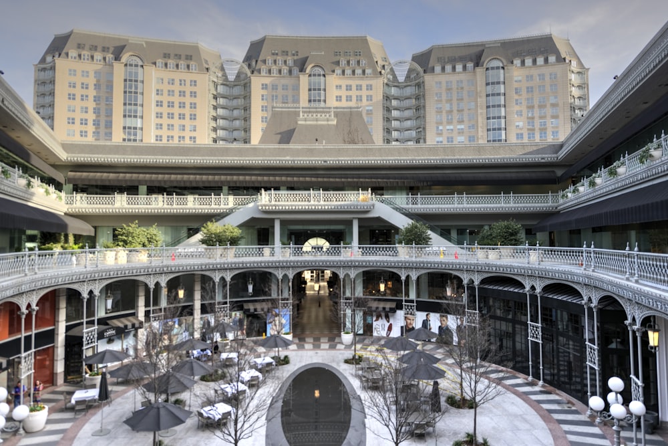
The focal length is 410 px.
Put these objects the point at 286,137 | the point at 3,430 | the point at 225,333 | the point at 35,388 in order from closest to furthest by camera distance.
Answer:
the point at 3,430
the point at 35,388
the point at 225,333
the point at 286,137

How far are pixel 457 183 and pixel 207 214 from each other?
72.1 feet

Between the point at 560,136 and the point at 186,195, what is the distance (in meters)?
71.2

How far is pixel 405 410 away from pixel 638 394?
27.7 ft

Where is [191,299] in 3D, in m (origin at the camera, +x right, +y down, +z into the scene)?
(-9.99, 5.38, 28.41)

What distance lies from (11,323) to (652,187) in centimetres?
2917

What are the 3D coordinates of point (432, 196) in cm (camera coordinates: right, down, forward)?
(863, -228, 3553)

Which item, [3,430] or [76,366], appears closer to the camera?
[3,430]

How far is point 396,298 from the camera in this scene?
3023cm

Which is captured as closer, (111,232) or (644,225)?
(644,225)

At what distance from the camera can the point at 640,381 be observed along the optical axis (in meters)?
13.5

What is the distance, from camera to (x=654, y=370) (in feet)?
52.1

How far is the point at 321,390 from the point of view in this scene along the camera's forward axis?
67.3ft

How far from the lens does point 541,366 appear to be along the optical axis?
67.6 ft

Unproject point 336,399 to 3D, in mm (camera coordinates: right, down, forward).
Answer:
(112, 8412, 19344)

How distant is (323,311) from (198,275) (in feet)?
43.4

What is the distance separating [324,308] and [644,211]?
27.7 metres

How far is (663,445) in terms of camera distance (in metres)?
13.8

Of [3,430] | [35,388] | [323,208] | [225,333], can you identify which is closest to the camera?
[3,430]

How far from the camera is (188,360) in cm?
1800

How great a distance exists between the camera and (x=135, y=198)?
33469 mm

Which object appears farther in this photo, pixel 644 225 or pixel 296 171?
pixel 296 171

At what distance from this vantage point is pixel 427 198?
3603cm
